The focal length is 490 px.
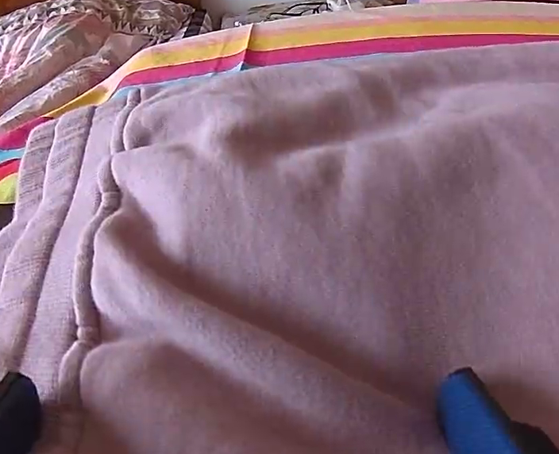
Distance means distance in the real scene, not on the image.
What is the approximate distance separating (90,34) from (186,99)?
1.102 m

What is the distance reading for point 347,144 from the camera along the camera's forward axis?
160 mm

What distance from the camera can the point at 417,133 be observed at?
0.160 metres

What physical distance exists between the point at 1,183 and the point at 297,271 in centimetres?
25.4

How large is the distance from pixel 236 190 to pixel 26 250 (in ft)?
0.233

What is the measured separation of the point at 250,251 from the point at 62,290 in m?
0.054

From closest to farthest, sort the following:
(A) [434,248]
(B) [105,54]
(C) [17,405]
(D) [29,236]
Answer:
(C) [17,405], (A) [434,248], (D) [29,236], (B) [105,54]

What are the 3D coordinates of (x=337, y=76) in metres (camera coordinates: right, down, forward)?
(0.026, -0.065, 0.206)

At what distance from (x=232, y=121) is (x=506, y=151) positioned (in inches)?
3.73

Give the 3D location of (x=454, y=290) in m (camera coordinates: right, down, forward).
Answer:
(0.045, 0.016, 0.118)

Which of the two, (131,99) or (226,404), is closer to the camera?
(226,404)

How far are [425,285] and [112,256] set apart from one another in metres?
0.082

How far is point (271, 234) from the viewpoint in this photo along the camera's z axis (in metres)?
0.131

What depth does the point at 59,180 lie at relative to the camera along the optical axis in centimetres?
17.0

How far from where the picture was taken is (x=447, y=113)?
17.8 cm

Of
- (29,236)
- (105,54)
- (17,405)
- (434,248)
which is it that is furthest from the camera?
(105,54)

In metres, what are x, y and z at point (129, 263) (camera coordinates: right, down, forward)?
(-0.039, 0.009, 0.123)

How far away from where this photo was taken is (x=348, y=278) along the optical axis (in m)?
0.123

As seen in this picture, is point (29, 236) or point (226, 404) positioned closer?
point (226, 404)

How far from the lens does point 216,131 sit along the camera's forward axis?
0.163 metres

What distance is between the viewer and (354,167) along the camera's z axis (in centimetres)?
14.5

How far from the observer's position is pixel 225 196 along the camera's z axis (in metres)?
0.140

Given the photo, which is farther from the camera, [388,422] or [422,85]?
[422,85]
